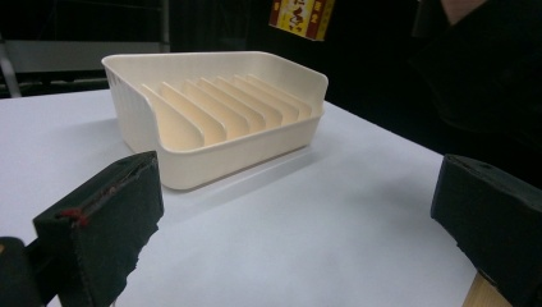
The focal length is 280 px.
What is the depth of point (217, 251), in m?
0.215
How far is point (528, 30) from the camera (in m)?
0.171
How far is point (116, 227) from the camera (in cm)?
6.4
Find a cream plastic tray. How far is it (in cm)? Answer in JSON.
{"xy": [220, 109], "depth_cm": 30.1}
